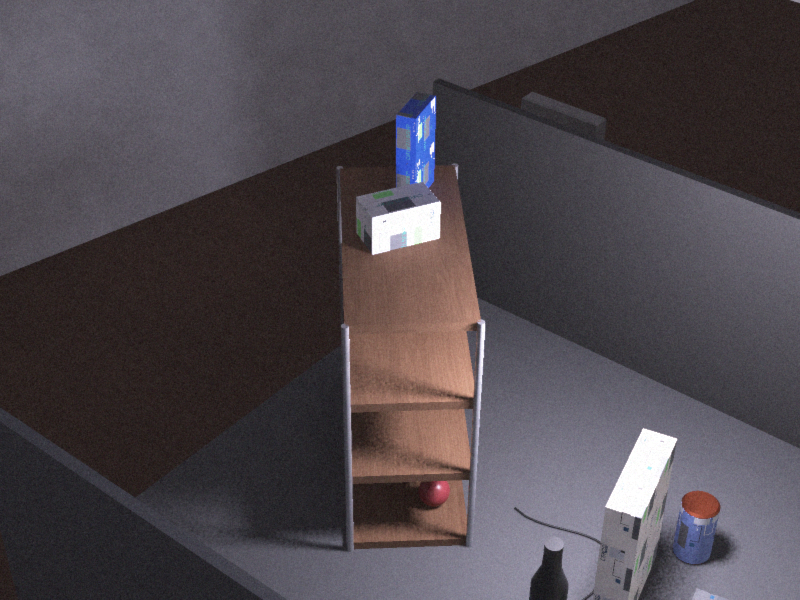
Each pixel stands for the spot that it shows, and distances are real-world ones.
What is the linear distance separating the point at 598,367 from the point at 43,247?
2496mm

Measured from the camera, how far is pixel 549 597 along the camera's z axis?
2.061 m

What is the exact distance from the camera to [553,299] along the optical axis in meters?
2.771

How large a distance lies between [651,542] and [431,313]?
1.815ft

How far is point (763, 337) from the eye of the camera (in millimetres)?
2466

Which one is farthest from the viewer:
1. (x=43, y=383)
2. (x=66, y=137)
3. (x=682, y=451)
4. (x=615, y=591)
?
(x=66, y=137)

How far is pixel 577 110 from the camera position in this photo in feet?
10.406

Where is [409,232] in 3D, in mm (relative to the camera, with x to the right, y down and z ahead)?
(16, -112, 2181)

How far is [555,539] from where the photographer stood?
6.681 ft

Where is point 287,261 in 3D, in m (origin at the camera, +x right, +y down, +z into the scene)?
(-0.392, -0.134, 4.595)

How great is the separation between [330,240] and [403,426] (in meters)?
2.435

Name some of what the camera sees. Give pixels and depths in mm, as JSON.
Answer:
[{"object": "box", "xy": [397, 217], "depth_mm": 2152}]

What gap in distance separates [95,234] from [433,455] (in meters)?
2.735

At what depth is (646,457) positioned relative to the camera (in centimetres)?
210.8

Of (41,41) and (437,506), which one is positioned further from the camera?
(41,41)

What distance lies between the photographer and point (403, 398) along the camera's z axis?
2.134 m

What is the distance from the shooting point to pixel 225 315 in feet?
14.260
